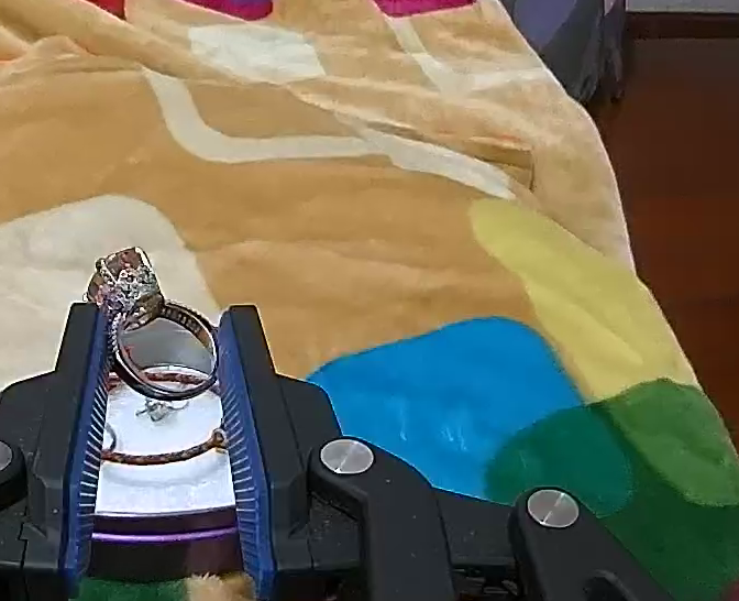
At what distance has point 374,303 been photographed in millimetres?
292

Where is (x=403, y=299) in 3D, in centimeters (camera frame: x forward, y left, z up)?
(29.3, -1.4, 0.0)

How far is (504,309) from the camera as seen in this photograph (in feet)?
0.960

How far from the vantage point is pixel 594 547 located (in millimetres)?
76

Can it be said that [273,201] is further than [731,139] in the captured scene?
No

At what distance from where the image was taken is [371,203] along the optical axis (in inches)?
13.37

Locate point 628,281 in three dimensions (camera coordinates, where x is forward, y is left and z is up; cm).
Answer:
(33.6, -13.6, 0.4)

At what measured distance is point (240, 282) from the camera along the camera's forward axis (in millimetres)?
301

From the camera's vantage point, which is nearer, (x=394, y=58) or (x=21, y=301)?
(x=21, y=301)

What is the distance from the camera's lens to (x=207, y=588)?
0.199 metres

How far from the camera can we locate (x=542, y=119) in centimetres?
53.8

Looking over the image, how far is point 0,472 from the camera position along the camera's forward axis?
0.237 ft

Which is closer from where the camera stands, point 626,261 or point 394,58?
point 626,261

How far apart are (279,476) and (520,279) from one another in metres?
0.235

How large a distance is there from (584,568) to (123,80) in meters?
0.389

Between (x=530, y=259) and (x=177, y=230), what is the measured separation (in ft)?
0.565

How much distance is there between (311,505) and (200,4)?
28.58 inches
